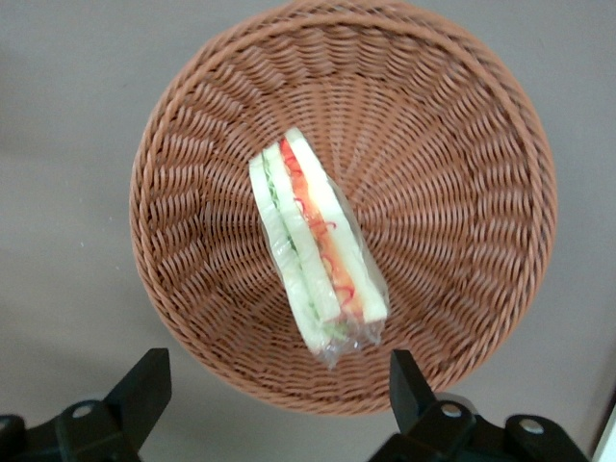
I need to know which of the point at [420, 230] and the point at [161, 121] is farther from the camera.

point at [420, 230]

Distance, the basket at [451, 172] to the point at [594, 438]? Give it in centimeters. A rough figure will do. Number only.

29

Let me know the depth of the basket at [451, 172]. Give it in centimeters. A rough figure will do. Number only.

29

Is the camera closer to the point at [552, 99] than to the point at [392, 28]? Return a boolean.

False

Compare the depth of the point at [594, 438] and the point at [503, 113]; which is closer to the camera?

point at [503, 113]

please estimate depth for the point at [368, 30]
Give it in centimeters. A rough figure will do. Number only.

23

